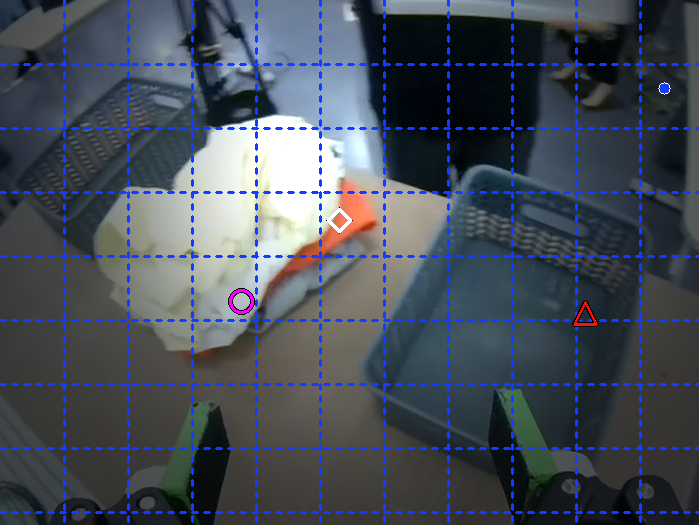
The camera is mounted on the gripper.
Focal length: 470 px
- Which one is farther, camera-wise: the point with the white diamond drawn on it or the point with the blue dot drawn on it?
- the point with the blue dot drawn on it
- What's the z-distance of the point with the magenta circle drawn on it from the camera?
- 51.0 centimeters
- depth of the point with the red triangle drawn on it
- 54.5 centimeters
